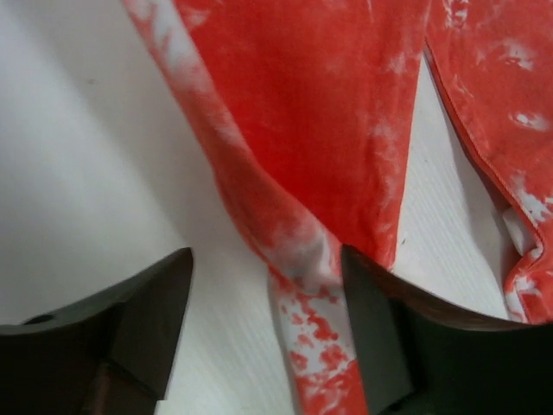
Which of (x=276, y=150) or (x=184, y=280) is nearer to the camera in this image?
(x=184, y=280)

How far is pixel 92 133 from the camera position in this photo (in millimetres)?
208

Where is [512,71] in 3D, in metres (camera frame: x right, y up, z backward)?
(0.198, 0.117, -0.285)

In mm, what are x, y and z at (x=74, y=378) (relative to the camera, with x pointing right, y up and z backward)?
(-39, -32, -65)

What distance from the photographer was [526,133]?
268 millimetres

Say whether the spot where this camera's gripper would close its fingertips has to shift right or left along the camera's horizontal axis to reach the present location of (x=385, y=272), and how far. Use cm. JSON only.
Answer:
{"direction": "right", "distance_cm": 4.0}

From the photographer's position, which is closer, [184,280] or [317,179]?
[184,280]

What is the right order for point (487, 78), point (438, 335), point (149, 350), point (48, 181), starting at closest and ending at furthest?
point (438, 335)
point (149, 350)
point (48, 181)
point (487, 78)

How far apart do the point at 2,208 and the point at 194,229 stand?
0.358ft

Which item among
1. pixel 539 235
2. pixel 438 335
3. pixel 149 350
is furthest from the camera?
pixel 539 235

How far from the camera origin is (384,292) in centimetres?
9.2

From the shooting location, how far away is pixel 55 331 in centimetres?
6.2

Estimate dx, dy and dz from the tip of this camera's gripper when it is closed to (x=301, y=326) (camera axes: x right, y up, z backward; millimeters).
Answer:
(20, -58, -76)

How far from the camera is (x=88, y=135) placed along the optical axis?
20.8cm

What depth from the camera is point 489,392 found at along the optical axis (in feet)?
0.169

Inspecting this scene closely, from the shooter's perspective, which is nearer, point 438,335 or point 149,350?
point 438,335

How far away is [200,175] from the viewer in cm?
22.1

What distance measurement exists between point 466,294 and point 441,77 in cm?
17.0

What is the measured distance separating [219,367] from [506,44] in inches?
13.41

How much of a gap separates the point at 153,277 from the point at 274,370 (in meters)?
0.146

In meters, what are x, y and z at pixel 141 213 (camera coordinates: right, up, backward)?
(-0.085, -0.002, -0.211)

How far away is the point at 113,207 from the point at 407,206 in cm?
20.2

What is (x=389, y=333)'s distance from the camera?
8.7 cm

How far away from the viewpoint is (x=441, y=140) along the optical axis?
0.266 metres

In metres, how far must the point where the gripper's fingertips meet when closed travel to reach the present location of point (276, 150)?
0.079

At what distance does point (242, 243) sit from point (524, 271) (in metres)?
0.213

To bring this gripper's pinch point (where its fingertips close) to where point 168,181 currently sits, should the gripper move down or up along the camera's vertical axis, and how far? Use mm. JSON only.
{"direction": "up", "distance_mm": 38}
